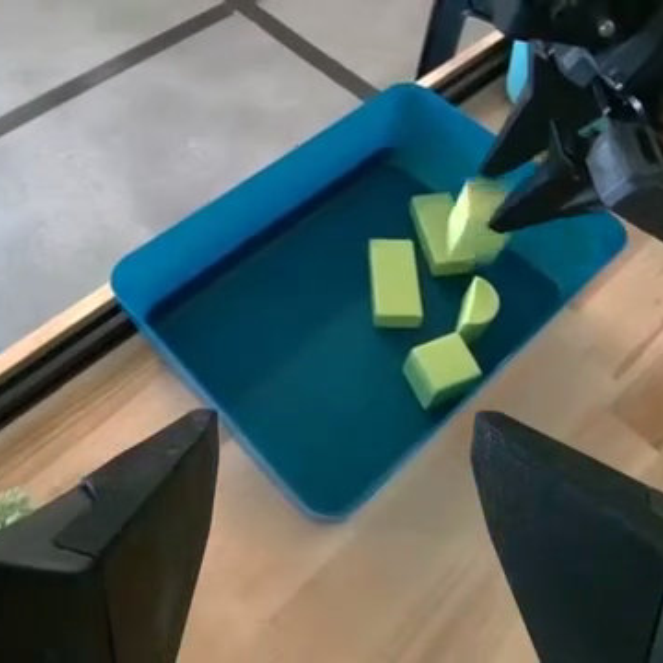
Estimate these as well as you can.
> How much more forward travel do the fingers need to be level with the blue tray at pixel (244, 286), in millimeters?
294
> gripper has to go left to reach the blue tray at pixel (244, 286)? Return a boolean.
True
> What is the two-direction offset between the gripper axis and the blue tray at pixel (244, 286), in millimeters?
50 left / 50 down
